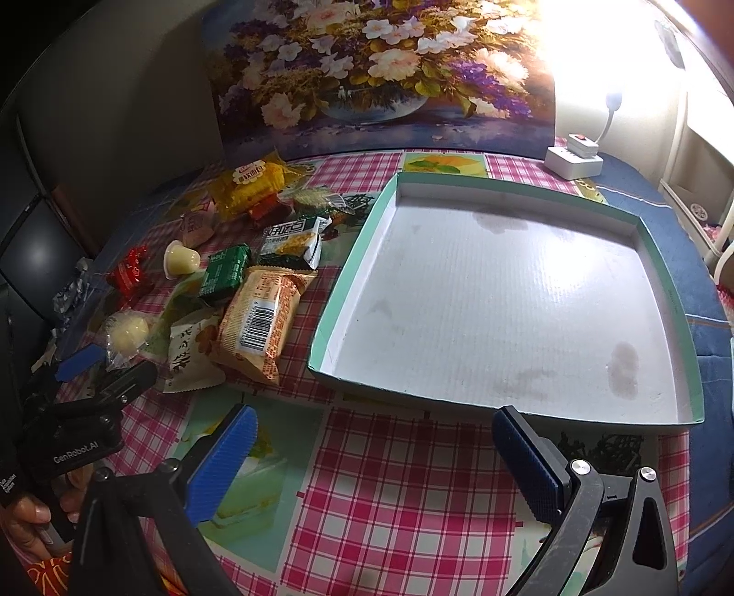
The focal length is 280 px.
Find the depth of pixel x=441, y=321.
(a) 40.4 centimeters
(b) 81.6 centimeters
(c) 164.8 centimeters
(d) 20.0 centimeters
(d) 20.0 centimeters
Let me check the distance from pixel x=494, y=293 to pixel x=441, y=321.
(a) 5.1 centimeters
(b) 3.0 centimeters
(a) 5.1 centimeters
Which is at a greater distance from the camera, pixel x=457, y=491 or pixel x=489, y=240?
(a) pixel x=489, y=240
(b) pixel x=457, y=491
(a) pixel x=489, y=240
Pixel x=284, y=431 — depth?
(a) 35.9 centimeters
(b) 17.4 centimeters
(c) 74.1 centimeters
(b) 17.4 centimeters
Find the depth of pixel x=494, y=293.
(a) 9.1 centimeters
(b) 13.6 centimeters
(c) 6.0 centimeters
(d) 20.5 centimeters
(d) 20.5 centimeters
